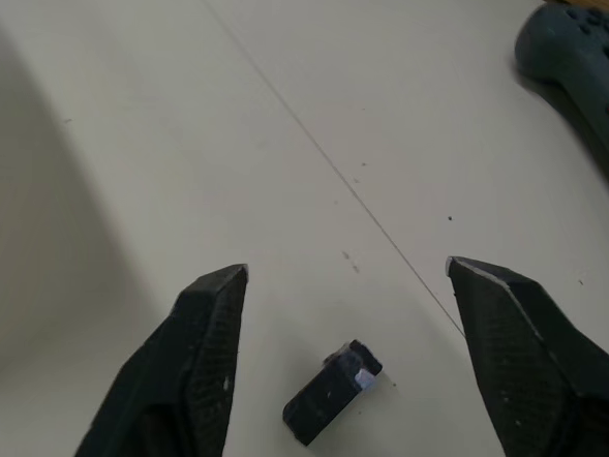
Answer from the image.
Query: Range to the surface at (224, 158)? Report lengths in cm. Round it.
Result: About 20 cm from the camera.
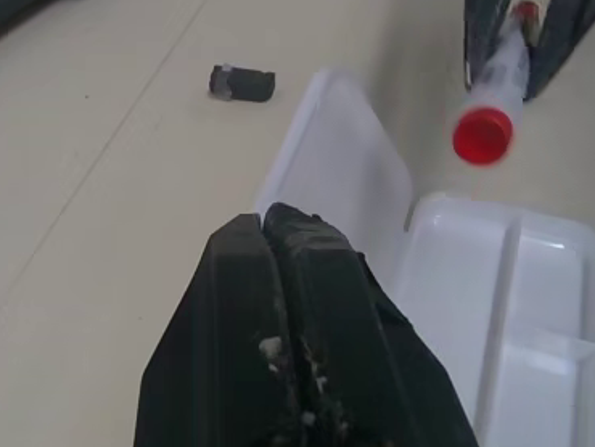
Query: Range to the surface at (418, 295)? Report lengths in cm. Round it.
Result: About 31 cm from the camera.
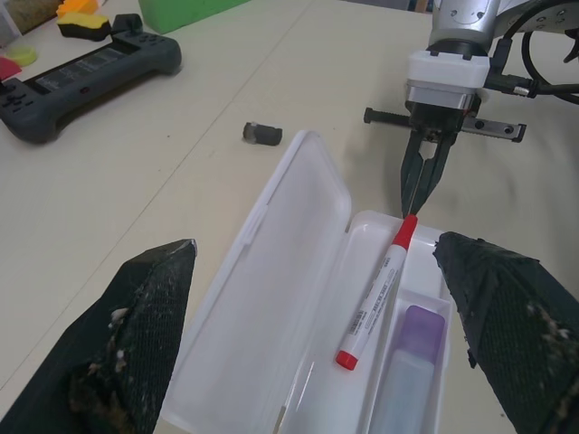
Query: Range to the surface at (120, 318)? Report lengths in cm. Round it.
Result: About 6 cm from the camera.
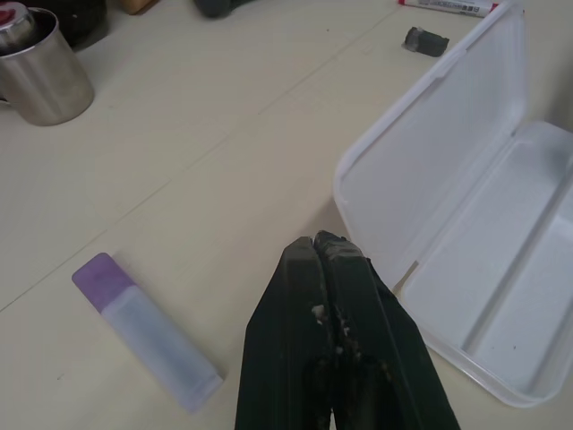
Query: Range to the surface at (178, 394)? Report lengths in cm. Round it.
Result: About 19 cm from the camera.
